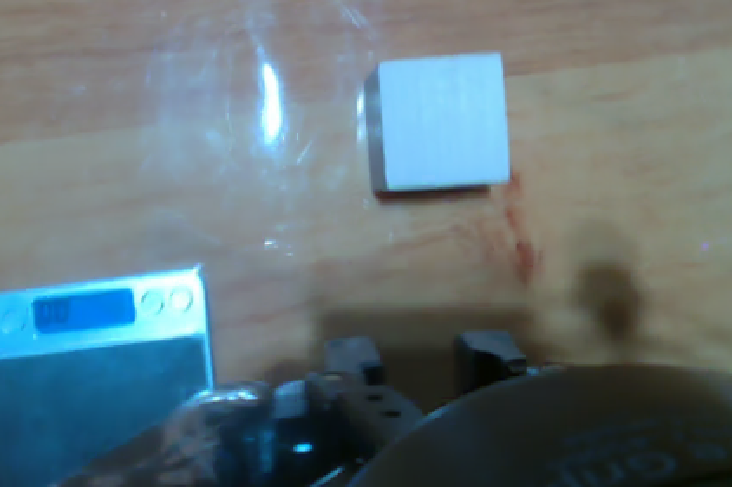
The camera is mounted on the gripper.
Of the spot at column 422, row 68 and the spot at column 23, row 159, the spot at column 422, row 68 is higher.
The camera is 14.0 inches above the table.
